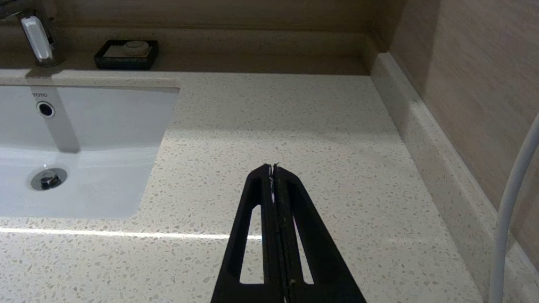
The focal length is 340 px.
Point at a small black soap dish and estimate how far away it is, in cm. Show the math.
Position in the image: (128, 54)
Edges: (95, 54), (157, 54)
Span in pixels = 157 − 95 = 62 px
Actual span ≈ 10.0 cm
Distance = focal length × actual span / span in pixels = 340 × 10.0 / 62 = 54.8 cm
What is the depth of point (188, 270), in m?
0.28
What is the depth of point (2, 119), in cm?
58.8
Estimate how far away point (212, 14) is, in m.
0.57
